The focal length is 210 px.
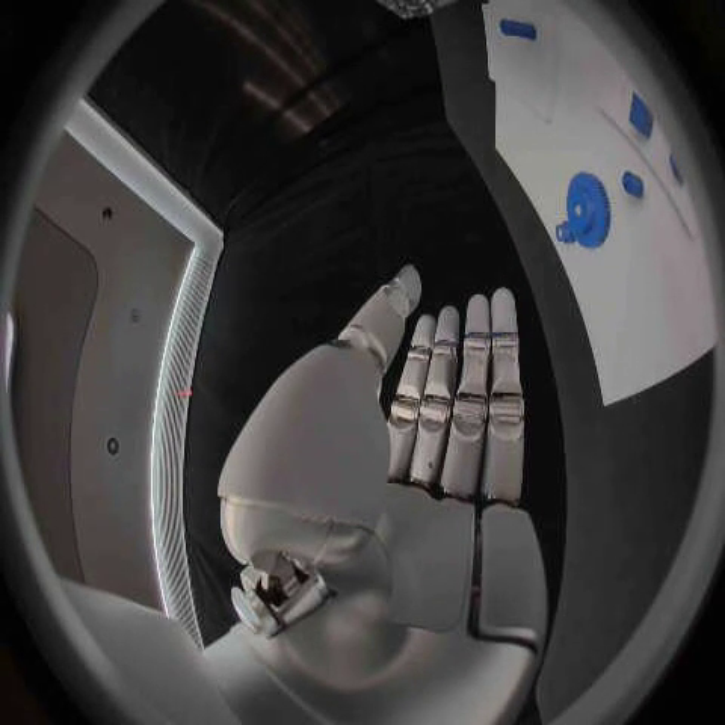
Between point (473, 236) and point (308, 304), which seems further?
point (308, 304)

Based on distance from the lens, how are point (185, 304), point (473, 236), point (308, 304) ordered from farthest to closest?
point (185, 304) → point (308, 304) → point (473, 236)

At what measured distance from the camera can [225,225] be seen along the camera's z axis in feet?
4.136

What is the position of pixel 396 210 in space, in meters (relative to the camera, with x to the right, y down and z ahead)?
(0.130, -0.493, 0.733)

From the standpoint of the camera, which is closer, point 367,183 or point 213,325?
point 367,183

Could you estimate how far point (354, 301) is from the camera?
28.32 inches

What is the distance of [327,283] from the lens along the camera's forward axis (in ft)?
2.571

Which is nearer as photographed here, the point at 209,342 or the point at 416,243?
the point at 416,243

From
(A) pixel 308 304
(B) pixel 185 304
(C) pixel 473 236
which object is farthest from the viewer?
(B) pixel 185 304

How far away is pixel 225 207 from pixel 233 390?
1.114 meters

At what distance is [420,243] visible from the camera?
66.7cm

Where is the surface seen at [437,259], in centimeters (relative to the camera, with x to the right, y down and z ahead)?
(24.7, -28.2, 63.1)

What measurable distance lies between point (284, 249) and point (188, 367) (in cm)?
89.6

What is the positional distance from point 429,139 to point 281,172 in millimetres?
869

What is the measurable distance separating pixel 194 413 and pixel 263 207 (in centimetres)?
116.7

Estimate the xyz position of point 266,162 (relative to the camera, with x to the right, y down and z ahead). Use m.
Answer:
(-0.586, -0.966, 0.920)

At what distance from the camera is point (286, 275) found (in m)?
0.888

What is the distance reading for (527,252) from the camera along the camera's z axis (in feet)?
0.911

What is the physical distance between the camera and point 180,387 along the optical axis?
0.986m

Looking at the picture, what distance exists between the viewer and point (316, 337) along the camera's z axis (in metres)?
0.748

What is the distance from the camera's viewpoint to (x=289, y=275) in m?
0.878

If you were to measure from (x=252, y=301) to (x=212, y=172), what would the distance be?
83.9 cm

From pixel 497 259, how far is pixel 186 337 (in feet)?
5.551
